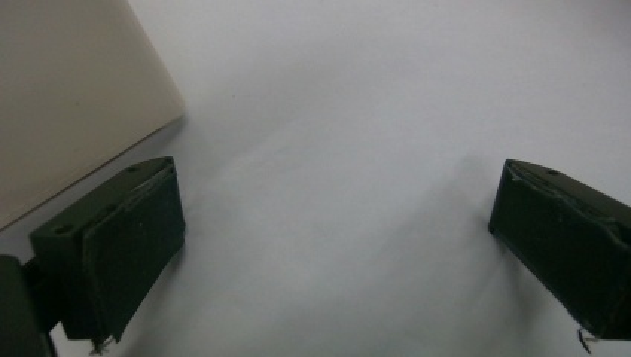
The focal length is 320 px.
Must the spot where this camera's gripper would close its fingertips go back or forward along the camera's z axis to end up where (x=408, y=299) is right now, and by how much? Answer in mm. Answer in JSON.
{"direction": "back", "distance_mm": 23}

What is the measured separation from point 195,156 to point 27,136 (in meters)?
0.041

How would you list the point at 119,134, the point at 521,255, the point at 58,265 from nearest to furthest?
1. the point at 58,265
2. the point at 521,255
3. the point at 119,134

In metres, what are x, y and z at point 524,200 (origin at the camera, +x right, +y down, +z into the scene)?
(0.046, 0.005, 0.071)

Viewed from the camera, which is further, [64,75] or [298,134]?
[298,134]

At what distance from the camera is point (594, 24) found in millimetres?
134

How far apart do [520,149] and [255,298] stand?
9.8 cm

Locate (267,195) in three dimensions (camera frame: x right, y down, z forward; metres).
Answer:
(-0.015, 0.005, 0.099)

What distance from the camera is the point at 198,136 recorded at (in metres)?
0.106

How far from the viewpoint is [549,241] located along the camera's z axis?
65mm

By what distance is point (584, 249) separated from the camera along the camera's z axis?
58mm

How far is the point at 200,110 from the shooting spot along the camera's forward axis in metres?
0.110

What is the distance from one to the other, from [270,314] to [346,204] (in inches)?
1.48

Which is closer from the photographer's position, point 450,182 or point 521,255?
point 521,255

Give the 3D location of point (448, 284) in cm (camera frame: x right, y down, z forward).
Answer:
(3.7, 3.0, 9.0)

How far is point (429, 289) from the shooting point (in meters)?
0.090

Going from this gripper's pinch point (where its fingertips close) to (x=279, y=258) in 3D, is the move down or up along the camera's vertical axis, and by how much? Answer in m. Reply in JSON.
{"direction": "down", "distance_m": 0.021}

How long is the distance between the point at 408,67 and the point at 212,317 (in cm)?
10.6

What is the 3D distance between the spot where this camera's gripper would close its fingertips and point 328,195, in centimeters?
1.4

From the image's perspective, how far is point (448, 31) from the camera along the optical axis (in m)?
0.129

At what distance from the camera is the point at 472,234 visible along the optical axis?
96 mm

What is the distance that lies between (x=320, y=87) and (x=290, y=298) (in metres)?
0.072

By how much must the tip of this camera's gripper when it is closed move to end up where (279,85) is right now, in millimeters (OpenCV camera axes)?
(-23, -35, 4)

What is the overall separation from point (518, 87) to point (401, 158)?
57mm

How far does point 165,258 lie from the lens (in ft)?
0.256

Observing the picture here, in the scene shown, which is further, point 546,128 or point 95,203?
point 546,128

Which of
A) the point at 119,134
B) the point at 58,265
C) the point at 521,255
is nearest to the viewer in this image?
the point at 58,265
